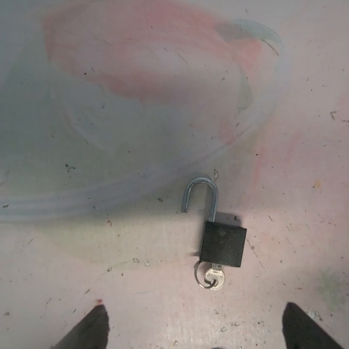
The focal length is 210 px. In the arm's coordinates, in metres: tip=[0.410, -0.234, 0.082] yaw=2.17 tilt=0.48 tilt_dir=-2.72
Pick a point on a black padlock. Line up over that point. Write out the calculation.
Black padlock: at (222, 245)
Going straight down, the gripper lands at: (182, 263)
Gap right in the image ~ 0.029 m
Gap up in the image ~ 0.014 m
Image right, in the arm's axes = (cos(yaw), sin(yaw)) = (cos(2.17), sin(2.17)) = (-0.564, 0.826)
Image up, in the arm's axes = (-sin(yaw), cos(yaw)) = (-0.826, -0.564)
Move = gap right * image right + gap up * image up = 0.029 * (-0.564, 0.826) + 0.014 * (-0.826, -0.564) = (-0.028, 0.016) m
New position = tip + move = (0.410, -0.234) + (-0.028, 0.016) = (0.382, -0.218) m
Distance to move = sqrt((-0.028)**2 + 0.016**2) = 0.032 m
Lined up already (within 0.02 m)? 0.032 >= 0.02, so no
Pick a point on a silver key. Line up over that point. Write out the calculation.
Silver key: at (214, 277)
Going straight down, the gripper lands at: (182, 263)
Gap right in the image ~ 0.025 m
Gap up in the image ~ -0.010 m
Image right, in the arm's axes = (cos(yaw), sin(yaw)) = (cos(2.17), sin(2.17)) = (-0.564, 0.826)
Image up, in the arm's axes = (-sin(yaw), cos(yaw)) = (-0.826, -0.564)
Move = gap right * image right + gap up * image up = 0.025 * (-0.564, 0.826) + (-0.010) * (-0.826, -0.564) = (-0.006, 0.026) m
New position = tip + move = (0.410, -0.234) + (-0.006, 0.026) = (0.404, -0.208) m
Distance to move = sqrt((-0.006)**2 + 0.026**2) = 0.027 m
Lined up already (within 0.02 m)? 0.027 >= 0.02, so no
